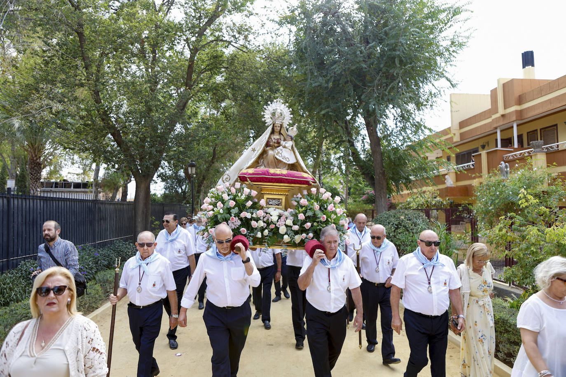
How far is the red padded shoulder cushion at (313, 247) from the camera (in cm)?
447.3
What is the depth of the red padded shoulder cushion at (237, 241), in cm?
451.6
